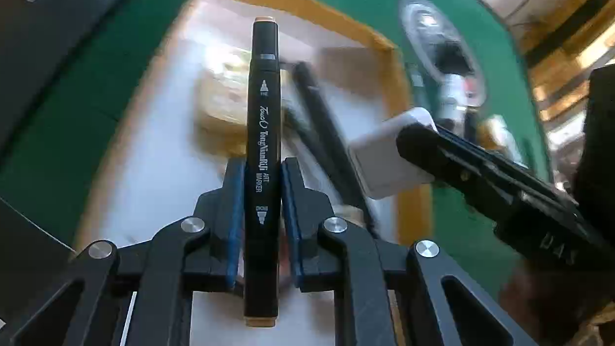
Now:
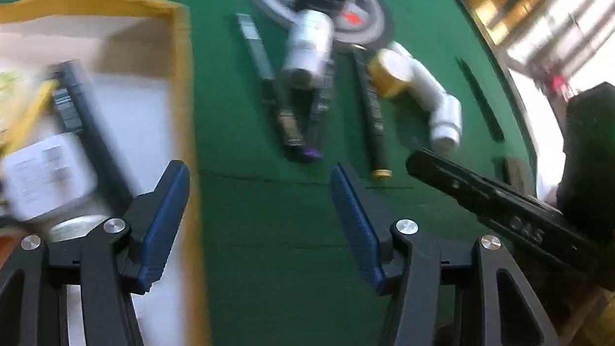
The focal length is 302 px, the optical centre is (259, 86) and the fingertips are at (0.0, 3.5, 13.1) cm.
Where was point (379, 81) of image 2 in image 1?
[486, 141]
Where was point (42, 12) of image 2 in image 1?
[273, 4]
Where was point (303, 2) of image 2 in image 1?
[444, 62]
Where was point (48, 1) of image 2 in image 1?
out of view
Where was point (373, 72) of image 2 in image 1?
[482, 133]
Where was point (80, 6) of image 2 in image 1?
[315, 15]
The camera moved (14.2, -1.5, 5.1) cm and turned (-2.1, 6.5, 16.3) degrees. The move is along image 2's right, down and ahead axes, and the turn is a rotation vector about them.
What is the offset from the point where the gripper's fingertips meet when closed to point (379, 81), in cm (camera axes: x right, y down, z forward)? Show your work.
Match in image 1: (486, 141)
Lens distortion: too large to triangulate
Depth ≈ 28.6 cm
Right of the camera ≈ 12.0 cm
Down from the camera ≈ -0.5 cm
From the fingertips = (right, down, depth) - fingertips = (12.0, -0.5, 28.6) - (0.0, 3.5, 13.1) = (12.0, -4.0, 15.5) cm
Between the fingers? no
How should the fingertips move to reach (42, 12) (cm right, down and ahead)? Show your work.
Match in image 1: (273, 4)
Lens distortion: too large to triangulate
Depth ≈ 19.7 cm
Right of the camera ≈ -17.9 cm
Down from the camera ≈ -6.1 cm
From the fingertips = (right, down, depth) - fingertips = (-17.9, -6.1, 19.7) - (0.0, 3.5, 13.1) = (-17.9, -9.6, 6.6) cm
Between the fingers? no
